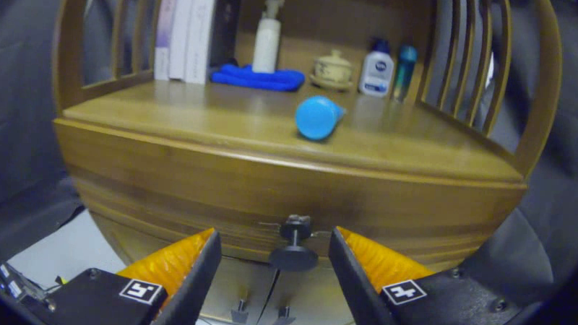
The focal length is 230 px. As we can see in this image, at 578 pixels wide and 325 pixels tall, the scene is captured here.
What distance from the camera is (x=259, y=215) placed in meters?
0.174

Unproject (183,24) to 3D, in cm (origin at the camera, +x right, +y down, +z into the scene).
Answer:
(-15.9, -23.7, 26.4)

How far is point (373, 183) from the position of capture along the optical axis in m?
0.157

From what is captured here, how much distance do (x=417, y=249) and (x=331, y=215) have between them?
0.120 m

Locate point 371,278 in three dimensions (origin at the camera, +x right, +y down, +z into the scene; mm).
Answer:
(39, 65, 93)

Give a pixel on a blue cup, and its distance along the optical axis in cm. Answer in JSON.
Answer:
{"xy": [317, 118], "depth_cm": 16.2}

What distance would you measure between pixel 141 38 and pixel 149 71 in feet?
0.233

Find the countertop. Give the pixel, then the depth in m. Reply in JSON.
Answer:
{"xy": [216, 120], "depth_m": 0.185}

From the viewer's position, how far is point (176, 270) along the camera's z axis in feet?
0.303

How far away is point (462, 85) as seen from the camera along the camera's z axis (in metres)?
0.287

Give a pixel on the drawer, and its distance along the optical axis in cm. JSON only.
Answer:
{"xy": [287, 196], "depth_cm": 16.4}

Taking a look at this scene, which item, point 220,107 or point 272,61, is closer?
point 220,107

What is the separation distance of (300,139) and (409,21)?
45.0 cm

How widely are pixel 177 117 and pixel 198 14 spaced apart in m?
0.220

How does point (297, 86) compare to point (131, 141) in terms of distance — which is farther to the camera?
point (297, 86)

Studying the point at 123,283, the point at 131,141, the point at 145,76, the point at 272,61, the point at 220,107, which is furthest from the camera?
the point at 272,61

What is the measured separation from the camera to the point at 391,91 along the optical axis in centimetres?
44.8

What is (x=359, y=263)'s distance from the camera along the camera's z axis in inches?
4.24

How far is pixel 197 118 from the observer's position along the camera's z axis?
186 mm

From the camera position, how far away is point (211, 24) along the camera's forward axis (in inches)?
10.74
